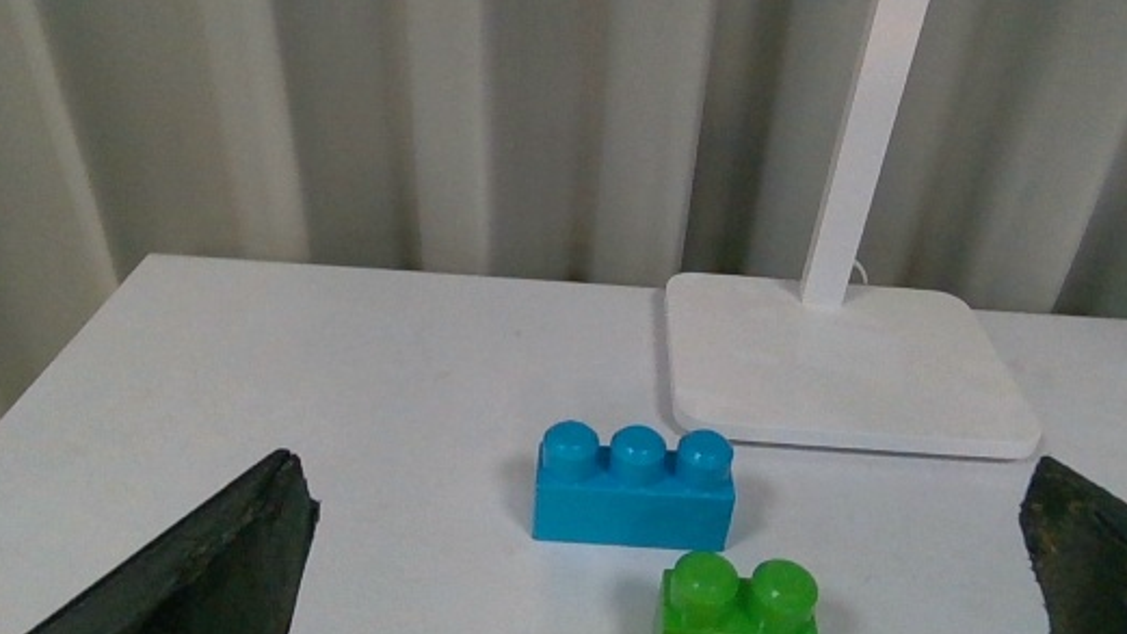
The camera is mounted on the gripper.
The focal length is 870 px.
Measuring in pixels up from the bottom edge of the photo, is the blue three-stud brick at (634, 483) at a greater height than the green two-stud brick at (743, 617)? Return JSON. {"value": "yes"}
If objects were handed over in order from the top of the image to the bottom, which of the blue three-stud brick at (634, 483) or the green two-stud brick at (743, 617) would be handed over last? Return JSON. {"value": "the green two-stud brick"}
